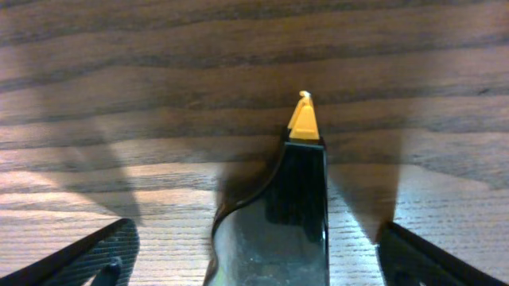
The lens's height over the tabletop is 0.07 m.
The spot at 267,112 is 0.00 m above the tabletop.
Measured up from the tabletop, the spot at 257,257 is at 0.02 m.
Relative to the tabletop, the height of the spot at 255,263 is 0.02 m.
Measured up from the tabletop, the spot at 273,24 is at 0.00 m.
